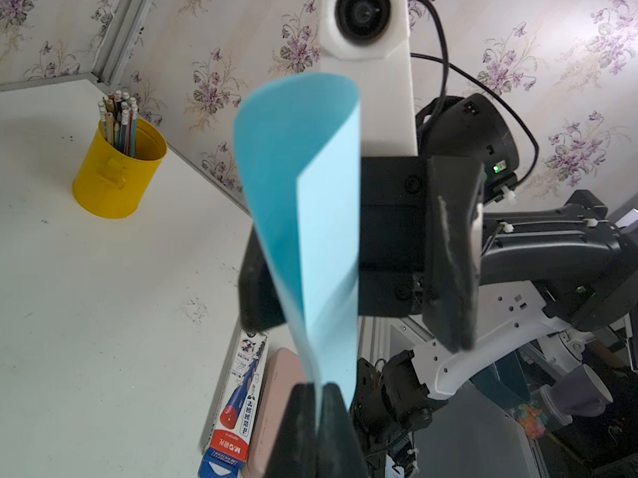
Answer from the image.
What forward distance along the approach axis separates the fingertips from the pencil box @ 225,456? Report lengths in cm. 17.5 cm
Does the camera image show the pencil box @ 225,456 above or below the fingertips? below
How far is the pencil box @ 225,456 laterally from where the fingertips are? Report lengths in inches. 4.2 in left
